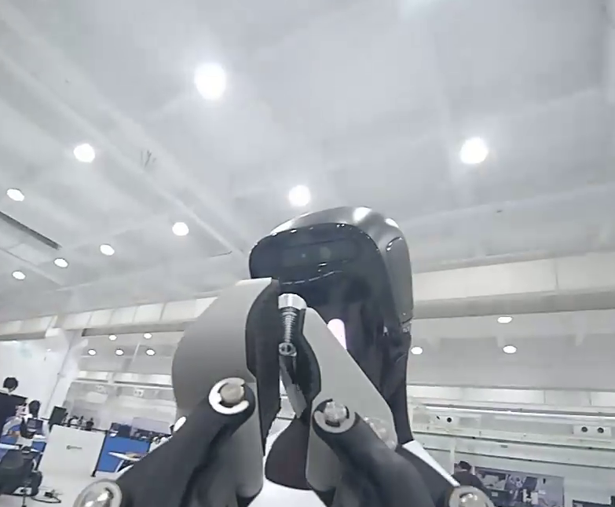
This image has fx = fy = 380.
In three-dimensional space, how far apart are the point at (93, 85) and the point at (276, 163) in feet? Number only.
6
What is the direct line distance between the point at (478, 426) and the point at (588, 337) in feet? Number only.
7
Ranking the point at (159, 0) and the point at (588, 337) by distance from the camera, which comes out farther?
point at (588, 337)
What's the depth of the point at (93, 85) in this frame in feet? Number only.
12
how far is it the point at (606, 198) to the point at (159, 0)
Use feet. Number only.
15
